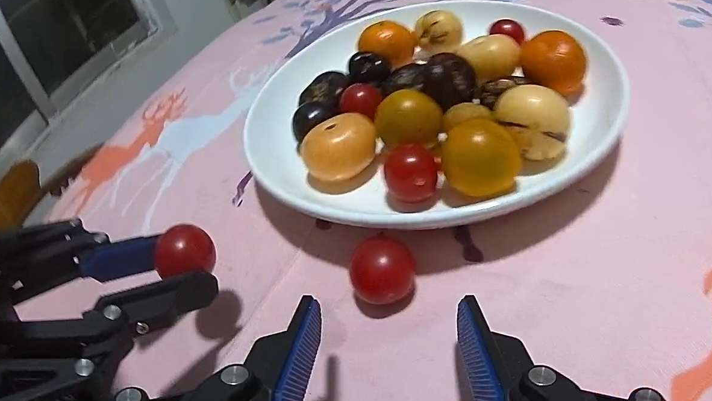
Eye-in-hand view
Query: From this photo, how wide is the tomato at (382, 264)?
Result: I'd put it at 2.7 centimetres.
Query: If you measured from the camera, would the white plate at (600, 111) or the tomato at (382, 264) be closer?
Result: I'd say the tomato.
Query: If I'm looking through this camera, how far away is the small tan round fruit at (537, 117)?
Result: Estimated at 16.4 centimetres.
